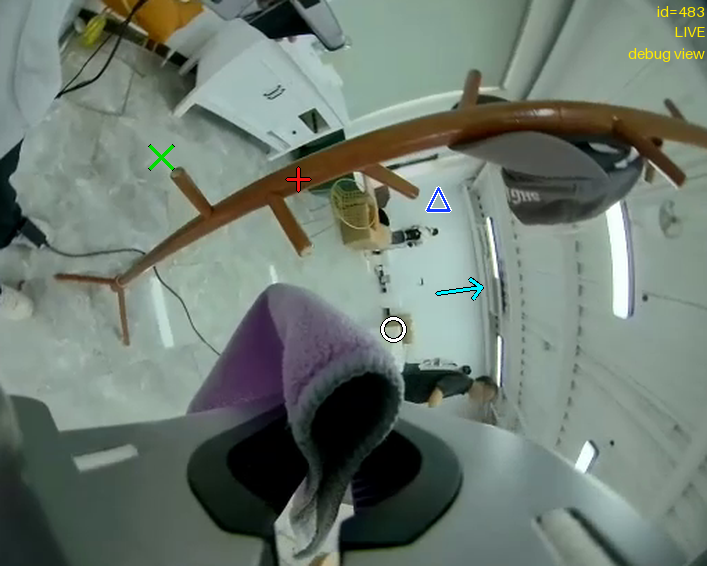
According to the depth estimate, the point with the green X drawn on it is 0.74 metres from the camera.
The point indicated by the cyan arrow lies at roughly 4.39 metres from the camera.
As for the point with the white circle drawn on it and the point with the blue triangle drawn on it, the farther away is the point with the blue triangle drawn on it.
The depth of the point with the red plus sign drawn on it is 0.20 metres.
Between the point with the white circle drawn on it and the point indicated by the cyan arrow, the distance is 2.51 metres.
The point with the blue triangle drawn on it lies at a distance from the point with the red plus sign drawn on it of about 5.24 metres.
